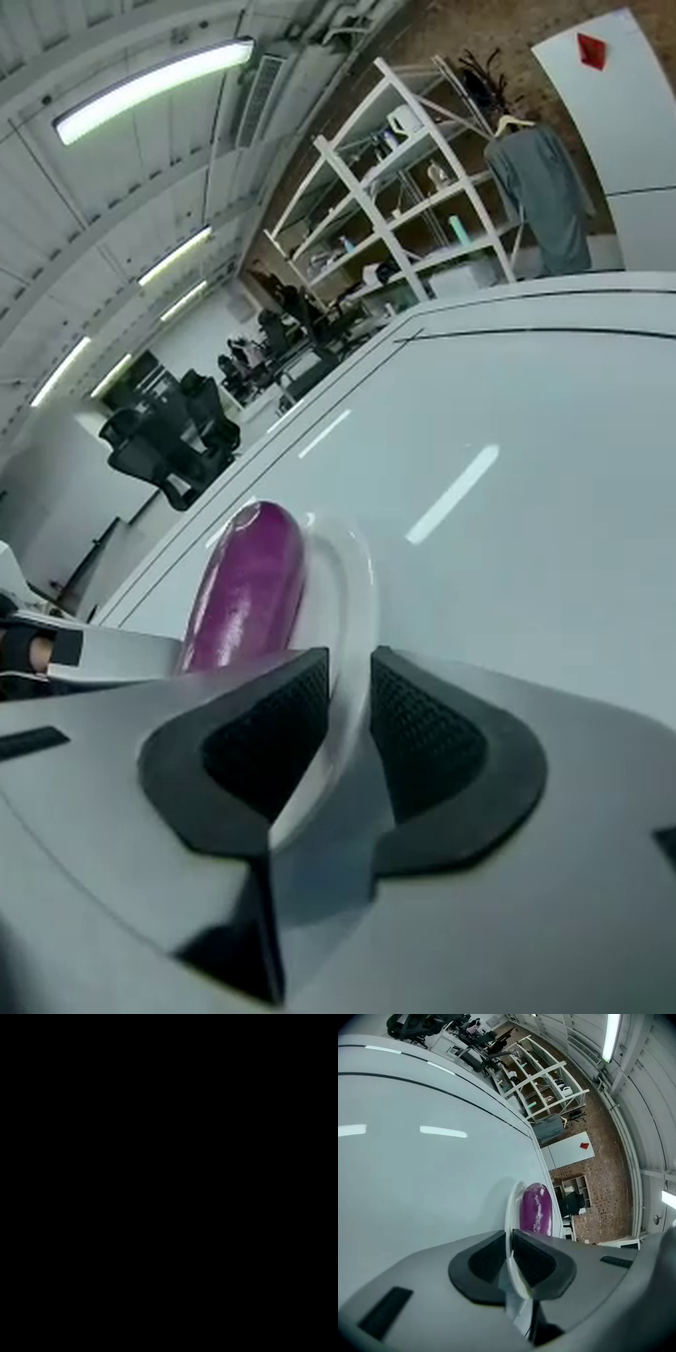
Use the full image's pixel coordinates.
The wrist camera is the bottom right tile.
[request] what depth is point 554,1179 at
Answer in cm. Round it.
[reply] 233 cm.
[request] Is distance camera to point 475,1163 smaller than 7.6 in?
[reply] Yep.
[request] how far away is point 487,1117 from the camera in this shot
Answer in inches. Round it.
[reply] 6 in.
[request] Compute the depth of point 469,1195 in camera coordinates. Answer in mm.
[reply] 97 mm.
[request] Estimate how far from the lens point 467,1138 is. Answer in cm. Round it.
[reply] 11 cm.
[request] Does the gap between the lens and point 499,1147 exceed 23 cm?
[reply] Nope.
